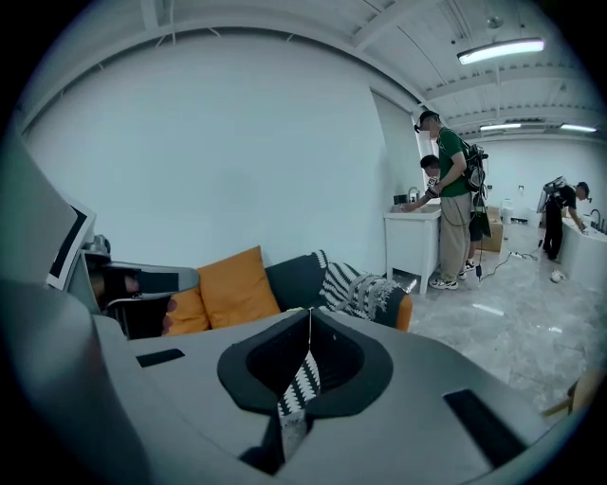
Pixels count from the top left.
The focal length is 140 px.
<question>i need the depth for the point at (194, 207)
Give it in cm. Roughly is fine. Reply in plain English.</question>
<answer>The point at (194, 207) has a depth from the camera of 65 cm.</answer>
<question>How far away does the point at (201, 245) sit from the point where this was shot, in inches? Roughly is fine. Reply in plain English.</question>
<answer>The distance between the lens and the point at (201, 245) is 27 in.</answer>
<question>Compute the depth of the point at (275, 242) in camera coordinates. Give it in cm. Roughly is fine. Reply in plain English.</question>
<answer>From the viewpoint of this photo, the point at (275, 242) is 89 cm away.</answer>
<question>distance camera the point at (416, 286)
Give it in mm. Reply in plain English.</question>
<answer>Measured from the camera, the point at (416, 286) is 1280 mm away.</answer>
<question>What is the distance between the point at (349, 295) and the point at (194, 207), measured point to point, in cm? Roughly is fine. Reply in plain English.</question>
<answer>Going straight from the point at (349, 295) to the point at (194, 207) covers 99 cm.</answer>
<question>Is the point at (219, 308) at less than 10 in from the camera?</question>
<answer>no</answer>
